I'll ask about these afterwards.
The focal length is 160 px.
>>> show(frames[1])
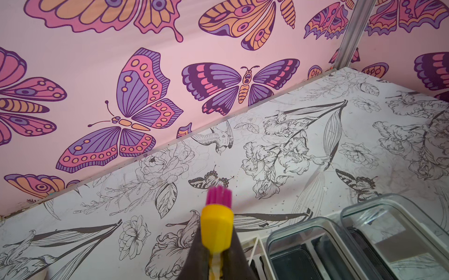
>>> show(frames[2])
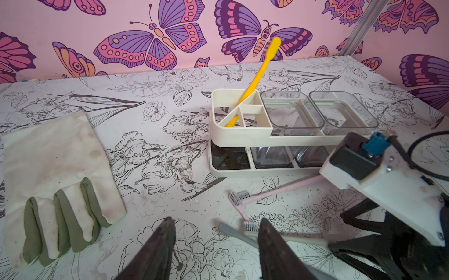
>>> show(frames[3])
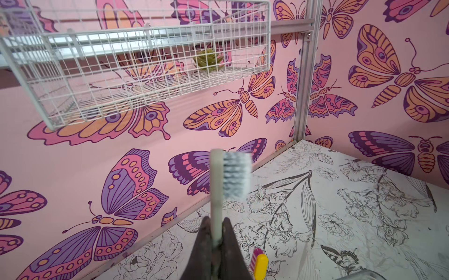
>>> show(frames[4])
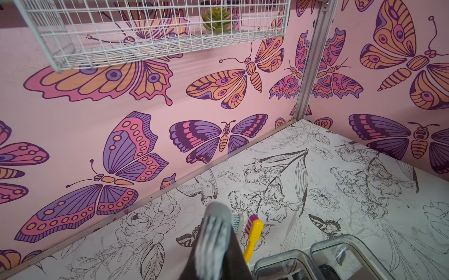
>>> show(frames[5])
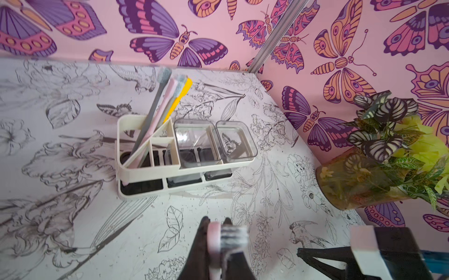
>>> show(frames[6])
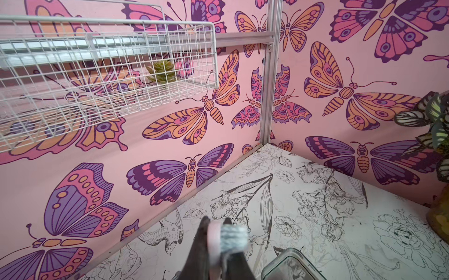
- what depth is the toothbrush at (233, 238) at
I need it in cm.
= 7.5
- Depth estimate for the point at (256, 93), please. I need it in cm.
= 63.1
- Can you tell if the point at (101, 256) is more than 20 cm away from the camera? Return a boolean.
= true
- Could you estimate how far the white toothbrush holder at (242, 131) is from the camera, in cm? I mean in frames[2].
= 19.0
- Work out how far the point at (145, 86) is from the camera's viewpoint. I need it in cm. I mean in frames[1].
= 34.5
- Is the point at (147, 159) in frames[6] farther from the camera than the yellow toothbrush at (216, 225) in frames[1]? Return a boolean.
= true
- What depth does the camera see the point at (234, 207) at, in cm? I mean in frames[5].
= 33.3
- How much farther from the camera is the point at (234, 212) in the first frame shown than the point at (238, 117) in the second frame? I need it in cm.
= 6.9
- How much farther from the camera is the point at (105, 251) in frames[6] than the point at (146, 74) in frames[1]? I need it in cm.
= 5.5
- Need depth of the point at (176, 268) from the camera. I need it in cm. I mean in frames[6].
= 33.3
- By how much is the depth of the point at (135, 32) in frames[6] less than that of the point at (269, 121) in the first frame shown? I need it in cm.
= 11.4
